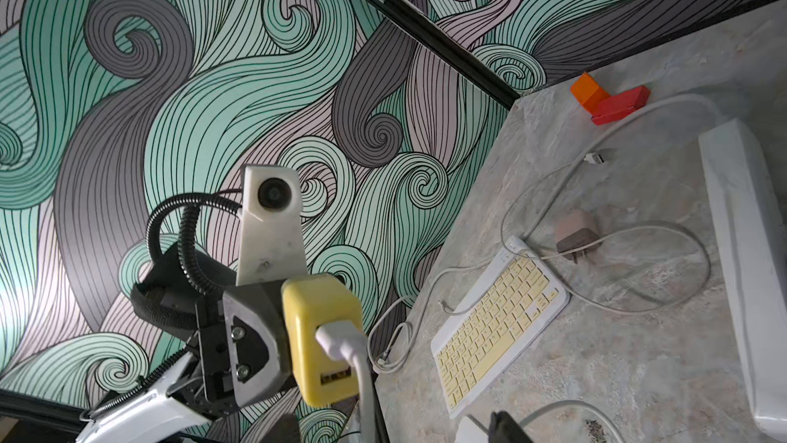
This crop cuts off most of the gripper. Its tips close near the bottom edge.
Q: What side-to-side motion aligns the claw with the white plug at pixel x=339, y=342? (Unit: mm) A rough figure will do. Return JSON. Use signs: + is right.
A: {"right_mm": -19}
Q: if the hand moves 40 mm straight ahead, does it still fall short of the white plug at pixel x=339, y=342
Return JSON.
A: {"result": false}
